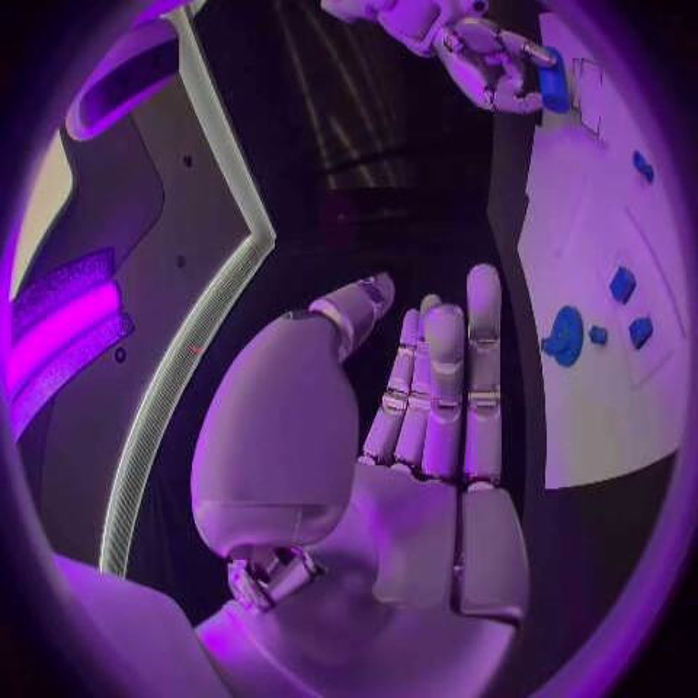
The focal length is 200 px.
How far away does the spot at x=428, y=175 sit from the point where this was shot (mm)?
The camera is 969 millimetres from the spot at x=428, y=175.
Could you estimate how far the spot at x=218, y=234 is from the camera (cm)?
108.9 centimetres.
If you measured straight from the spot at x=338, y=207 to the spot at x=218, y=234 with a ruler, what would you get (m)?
Around 0.869 metres, point to point.
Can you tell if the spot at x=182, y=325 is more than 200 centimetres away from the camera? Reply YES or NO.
NO.
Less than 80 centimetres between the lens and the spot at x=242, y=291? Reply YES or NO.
NO.
